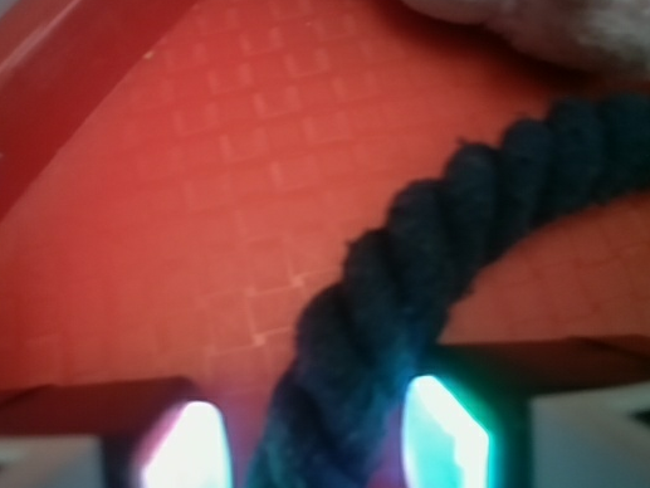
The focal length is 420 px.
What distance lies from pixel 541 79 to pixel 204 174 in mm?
70

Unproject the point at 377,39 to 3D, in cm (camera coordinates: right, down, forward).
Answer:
(1.1, -4.2, 8.5)

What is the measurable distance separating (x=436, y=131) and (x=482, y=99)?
1.2 centimetres

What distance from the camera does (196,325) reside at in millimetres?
67

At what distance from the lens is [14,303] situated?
6.7 cm

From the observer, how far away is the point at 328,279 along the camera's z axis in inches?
2.79

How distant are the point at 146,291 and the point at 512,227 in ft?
0.208

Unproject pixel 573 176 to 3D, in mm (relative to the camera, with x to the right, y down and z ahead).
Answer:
(44, -12, 74)

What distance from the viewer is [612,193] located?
0.078 m

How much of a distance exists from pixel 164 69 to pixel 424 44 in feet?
0.174

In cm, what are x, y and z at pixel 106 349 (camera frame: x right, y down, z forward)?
(-3.6, 1.7, 6.5)

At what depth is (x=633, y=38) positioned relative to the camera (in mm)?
69

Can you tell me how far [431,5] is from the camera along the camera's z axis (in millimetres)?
81

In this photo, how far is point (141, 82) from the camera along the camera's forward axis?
0.080 meters

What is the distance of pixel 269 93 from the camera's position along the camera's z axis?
80mm

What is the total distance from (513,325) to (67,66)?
9.3 cm

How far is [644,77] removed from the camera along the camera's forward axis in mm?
77

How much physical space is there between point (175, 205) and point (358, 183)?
0.033 meters
